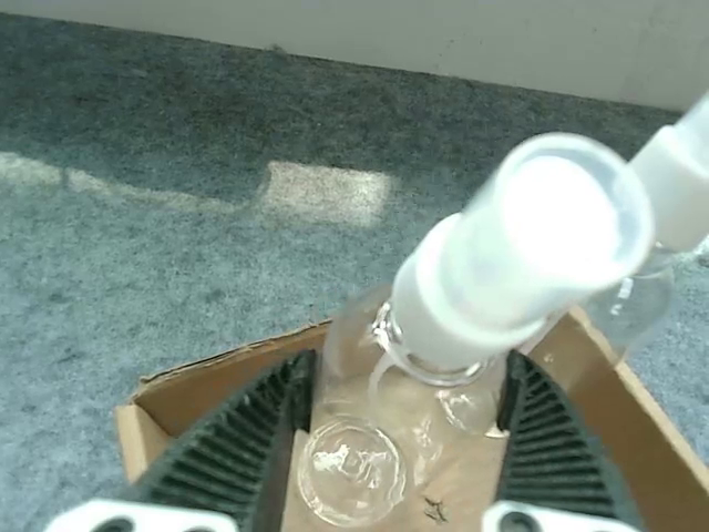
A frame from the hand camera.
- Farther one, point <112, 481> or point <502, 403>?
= point <112, 481>
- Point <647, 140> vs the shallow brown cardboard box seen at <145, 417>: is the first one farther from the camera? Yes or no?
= yes
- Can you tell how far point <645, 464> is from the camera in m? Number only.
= 0.165
